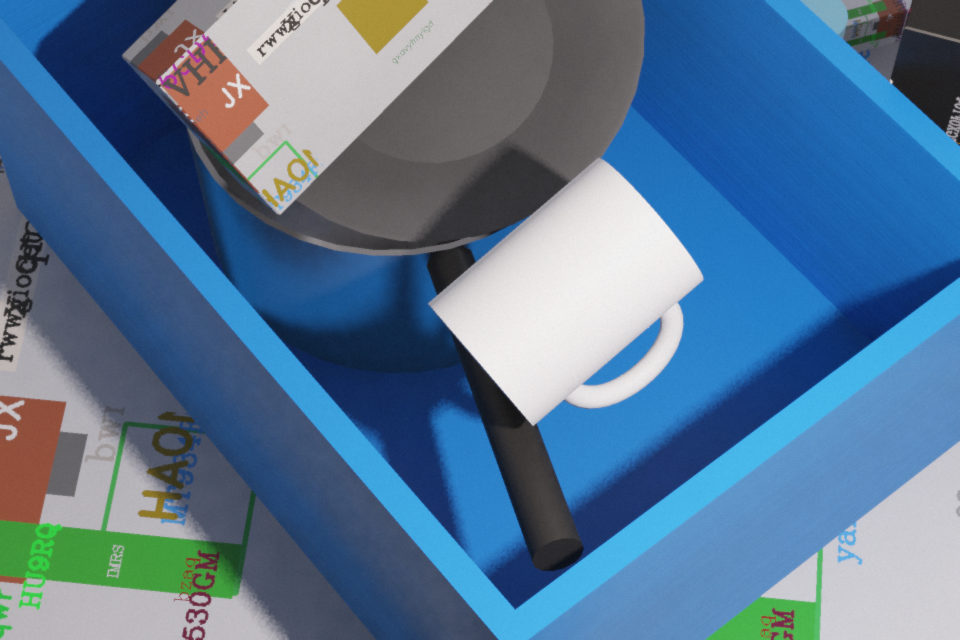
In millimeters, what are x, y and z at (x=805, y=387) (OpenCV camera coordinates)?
(160, 33, 1121)

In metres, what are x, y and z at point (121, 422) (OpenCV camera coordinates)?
(-0.175, 0.050, 1.114)

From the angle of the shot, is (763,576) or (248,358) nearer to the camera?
(248,358)

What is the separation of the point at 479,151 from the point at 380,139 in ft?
0.153

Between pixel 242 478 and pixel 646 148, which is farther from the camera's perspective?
pixel 646 148

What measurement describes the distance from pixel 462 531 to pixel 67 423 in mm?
202

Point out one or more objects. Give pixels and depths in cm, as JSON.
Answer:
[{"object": "mug", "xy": [573, 296], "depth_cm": 90.9}]

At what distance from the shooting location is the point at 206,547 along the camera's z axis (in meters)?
1.081

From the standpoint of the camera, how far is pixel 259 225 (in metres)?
1.039

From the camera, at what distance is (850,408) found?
0.942 metres

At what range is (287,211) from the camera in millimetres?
1167

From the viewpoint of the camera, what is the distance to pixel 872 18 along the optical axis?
3.951ft

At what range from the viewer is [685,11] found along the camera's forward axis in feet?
3.600

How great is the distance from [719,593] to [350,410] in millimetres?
211

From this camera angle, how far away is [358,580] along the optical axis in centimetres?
101.7

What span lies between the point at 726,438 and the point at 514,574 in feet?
0.412

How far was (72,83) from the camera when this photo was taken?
43.70 inches

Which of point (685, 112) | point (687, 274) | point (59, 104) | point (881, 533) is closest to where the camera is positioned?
point (687, 274)
